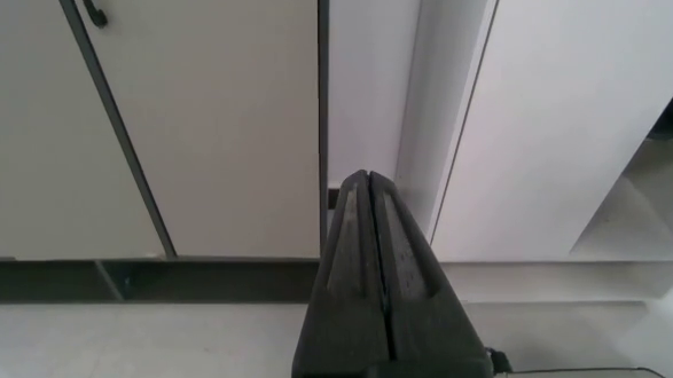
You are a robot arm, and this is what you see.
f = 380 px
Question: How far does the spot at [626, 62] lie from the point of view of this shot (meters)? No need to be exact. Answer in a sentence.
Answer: From the viewpoint of this photo, the spot at [626, 62] is 0.37 meters away.

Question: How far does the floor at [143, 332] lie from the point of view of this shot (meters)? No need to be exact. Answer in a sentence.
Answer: From the viewpoint of this photo, the floor at [143, 332] is 0.59 meters away.

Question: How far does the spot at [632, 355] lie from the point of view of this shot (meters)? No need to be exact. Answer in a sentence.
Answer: From the viewpoint of this photo, the spot at [632, 355] is 0.59 meters away.

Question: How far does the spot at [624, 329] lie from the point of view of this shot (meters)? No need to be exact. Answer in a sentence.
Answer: From the viewpoint of this photo, the spot at [624, 329] is 0.62 meters away.

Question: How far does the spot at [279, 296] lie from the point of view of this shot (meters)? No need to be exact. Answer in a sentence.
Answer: From the viewpoint of this photo, the spot at [279, 296] is 0.63 meters away.

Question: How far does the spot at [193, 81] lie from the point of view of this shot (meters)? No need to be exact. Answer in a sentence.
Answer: From the viewpoint of this photo, the spot at [193, 81] is 0.38 meters away.

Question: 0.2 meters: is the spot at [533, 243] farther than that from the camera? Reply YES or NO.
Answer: YES.

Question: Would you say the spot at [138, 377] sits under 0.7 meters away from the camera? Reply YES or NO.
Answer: YES.

